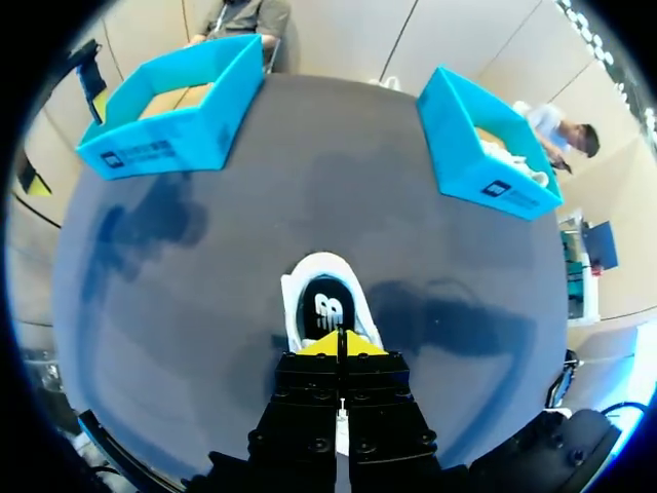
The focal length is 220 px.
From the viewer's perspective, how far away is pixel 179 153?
0.249 m

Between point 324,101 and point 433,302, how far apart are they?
0.466m

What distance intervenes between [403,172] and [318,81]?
0.326 metres

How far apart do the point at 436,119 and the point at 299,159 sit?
0.311 meters

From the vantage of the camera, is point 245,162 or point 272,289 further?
point 245,162

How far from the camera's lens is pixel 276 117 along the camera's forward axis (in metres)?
0.360

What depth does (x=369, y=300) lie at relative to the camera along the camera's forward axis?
0.312 meters

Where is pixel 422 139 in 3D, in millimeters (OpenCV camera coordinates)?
(181, -259, 422)

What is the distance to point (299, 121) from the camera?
0.367m

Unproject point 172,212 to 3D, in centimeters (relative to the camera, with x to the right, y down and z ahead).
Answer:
(-28.7, -6.9, 27.7)

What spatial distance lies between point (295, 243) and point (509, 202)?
1.557ft

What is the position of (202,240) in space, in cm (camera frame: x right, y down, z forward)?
(-21.5, -1.8, 28.0)

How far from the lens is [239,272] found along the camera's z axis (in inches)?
11.13

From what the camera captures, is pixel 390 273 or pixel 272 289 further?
pixel 390 273

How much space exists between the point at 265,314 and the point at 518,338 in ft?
1.802

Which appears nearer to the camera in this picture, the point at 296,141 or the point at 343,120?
the point at 296,141

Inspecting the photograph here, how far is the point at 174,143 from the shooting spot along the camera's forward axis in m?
0.224

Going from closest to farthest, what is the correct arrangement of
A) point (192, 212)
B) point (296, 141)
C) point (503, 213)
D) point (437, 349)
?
point (192, 212) < point (437, 349) < point (296, 141) < point (503, 213)

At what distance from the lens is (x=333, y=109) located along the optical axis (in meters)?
0.392

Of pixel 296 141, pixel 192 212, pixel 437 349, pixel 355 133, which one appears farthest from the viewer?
pixel 355 133

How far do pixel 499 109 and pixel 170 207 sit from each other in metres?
0.831

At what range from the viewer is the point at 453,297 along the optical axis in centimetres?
34.3

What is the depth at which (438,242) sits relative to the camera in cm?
36.2
